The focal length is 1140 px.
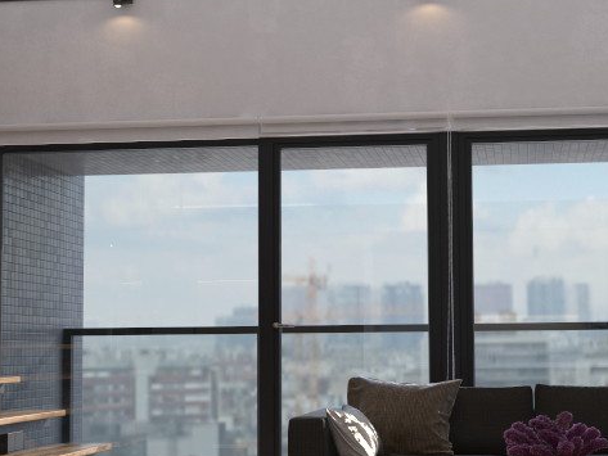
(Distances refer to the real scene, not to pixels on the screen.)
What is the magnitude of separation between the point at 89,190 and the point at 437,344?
84.6 inches

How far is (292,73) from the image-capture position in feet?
20.8

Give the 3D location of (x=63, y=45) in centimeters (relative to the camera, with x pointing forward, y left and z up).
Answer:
(661, 134, 102)

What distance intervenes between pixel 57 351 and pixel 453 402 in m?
2.35

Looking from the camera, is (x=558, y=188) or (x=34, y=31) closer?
(x=558, y=188)

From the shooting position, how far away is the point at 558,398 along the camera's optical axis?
5.42 meters

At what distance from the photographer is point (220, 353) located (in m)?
6.32

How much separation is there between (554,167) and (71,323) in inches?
111

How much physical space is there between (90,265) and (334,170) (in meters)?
1.47

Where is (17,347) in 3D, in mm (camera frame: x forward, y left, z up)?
(6547, 1600, -675)

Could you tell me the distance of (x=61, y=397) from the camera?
21.2ft

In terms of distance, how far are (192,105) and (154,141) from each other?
298mm

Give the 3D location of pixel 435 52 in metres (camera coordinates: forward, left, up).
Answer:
(6.20, -0.71, 0.96)

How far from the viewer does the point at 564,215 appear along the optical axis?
239 inches

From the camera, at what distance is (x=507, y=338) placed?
6.05 metres

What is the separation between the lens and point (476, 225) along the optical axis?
6148mm

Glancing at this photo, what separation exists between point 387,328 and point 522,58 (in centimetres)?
163

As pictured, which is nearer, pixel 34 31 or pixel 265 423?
pixel 265 423

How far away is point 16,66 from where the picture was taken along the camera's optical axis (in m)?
6.65

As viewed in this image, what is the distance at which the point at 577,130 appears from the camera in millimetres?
6063
